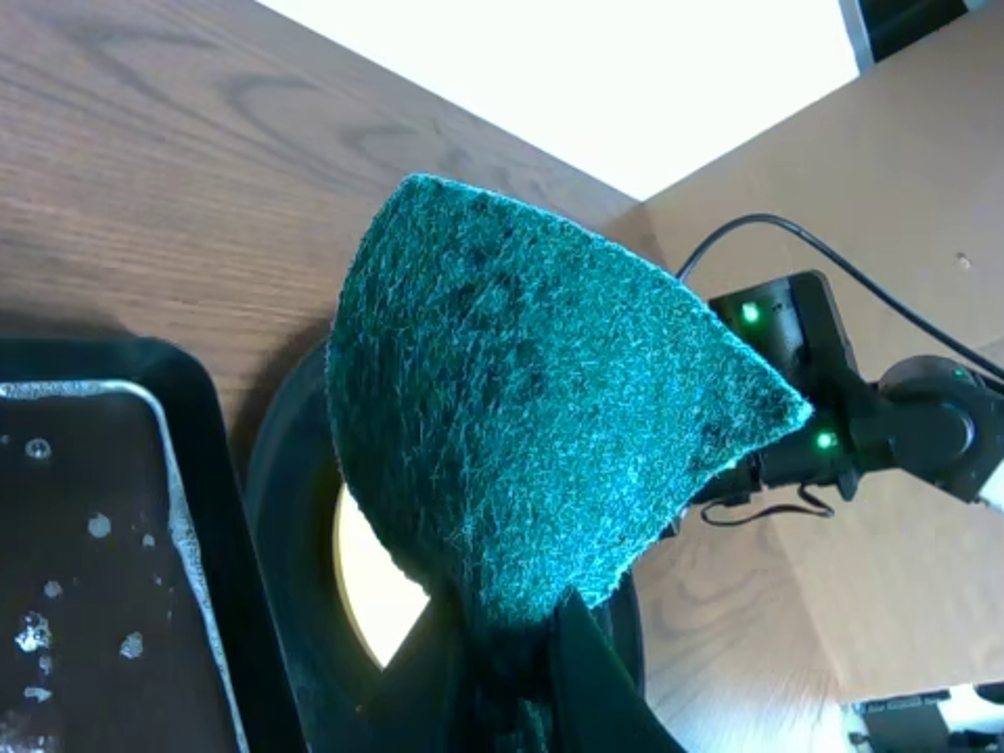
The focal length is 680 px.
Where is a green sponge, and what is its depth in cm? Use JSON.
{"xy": [549, 394], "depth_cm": 9.1}
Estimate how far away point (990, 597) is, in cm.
85.1
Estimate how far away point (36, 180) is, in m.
0.314
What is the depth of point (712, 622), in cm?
70.7
